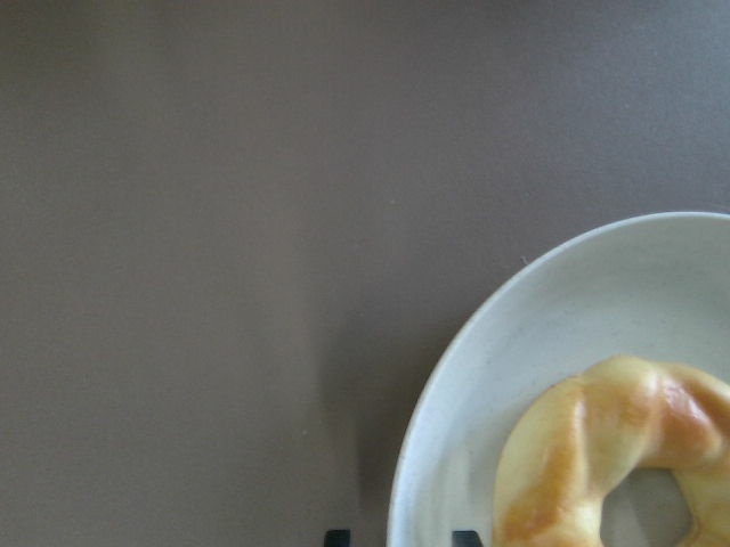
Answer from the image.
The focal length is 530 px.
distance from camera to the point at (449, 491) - 0.166 m
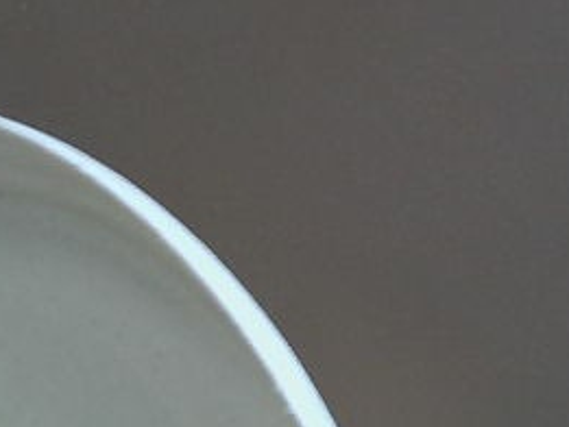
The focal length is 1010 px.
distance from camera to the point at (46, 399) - 0.191 m
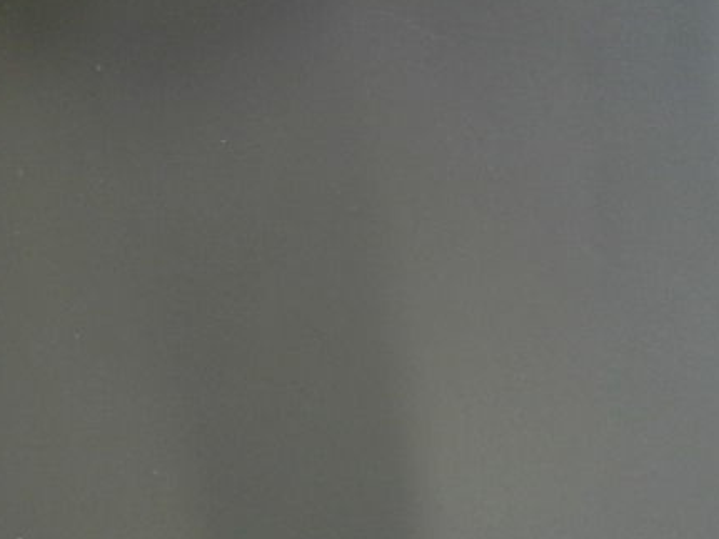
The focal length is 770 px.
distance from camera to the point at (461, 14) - 0.287 m
